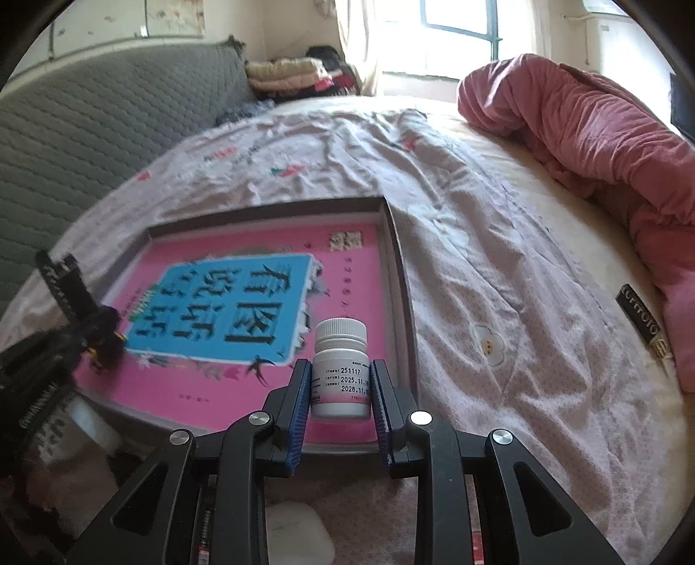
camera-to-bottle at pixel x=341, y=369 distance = 10.8 centimetres
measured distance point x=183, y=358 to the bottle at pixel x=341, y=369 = 12.7 centimetres
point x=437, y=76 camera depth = 186.3 centimetres
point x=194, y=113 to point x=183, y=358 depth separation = 69.9 centimetres
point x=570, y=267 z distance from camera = 20.8 centimetres
